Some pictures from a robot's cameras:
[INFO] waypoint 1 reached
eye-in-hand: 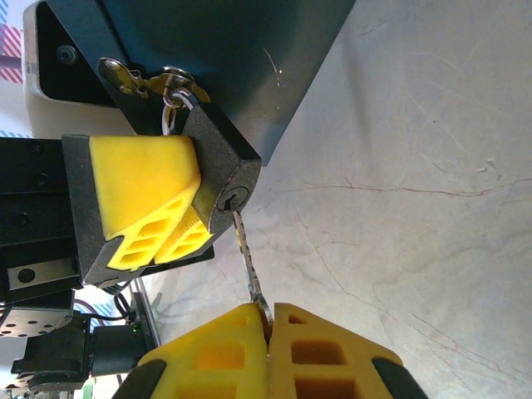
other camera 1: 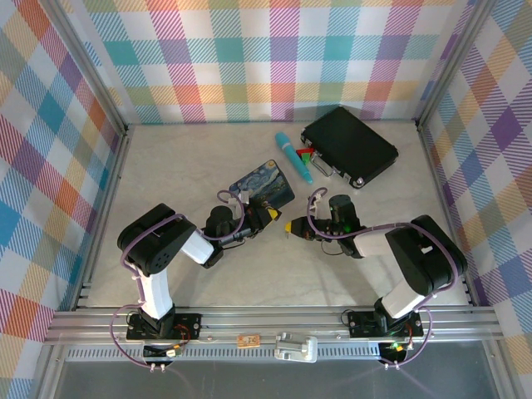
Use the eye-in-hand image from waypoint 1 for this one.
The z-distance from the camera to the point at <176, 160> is 10.0cm.
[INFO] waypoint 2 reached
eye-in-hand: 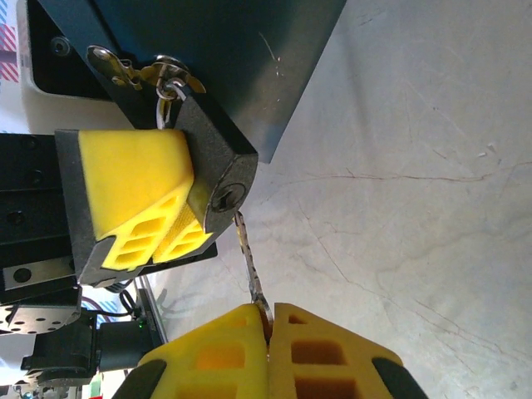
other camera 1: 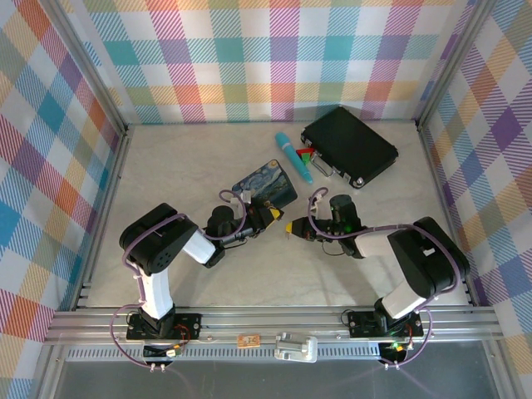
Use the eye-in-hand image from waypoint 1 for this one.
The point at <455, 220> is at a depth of 11.7cm.
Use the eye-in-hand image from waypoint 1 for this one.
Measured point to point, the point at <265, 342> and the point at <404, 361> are 8.4cm apart.
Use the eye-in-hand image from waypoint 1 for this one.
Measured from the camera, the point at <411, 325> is 12.5cm away.
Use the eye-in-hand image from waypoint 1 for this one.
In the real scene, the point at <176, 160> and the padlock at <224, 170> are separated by 1.7cm, point to point.
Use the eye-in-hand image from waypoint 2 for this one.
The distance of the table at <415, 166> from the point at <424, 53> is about 4.7cm.
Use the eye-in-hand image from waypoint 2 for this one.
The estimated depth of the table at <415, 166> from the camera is 13.2cm.
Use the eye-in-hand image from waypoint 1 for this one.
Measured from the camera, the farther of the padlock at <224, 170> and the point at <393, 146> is the point at <393, 146>.
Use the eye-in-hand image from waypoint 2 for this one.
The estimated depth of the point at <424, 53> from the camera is 13.4cm.
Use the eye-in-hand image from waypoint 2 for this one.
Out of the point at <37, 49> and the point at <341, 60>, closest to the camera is the point at <37, 49>.
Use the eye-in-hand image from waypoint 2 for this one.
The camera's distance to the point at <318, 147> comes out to 18.8cm.
